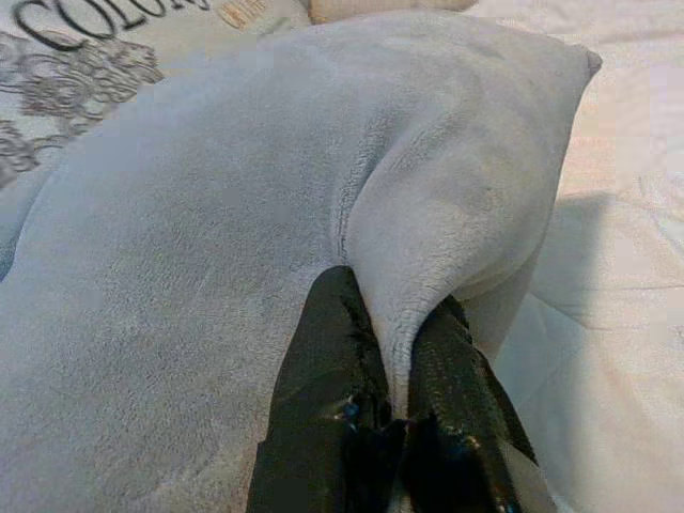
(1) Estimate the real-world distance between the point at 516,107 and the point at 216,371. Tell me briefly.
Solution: approx 4.7 inches
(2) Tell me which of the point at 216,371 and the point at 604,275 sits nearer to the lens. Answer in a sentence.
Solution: It looks like the point at 216,371 is nearer.
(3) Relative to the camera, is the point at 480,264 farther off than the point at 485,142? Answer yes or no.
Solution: no
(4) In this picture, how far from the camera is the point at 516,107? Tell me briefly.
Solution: Close to 5.5 inches.
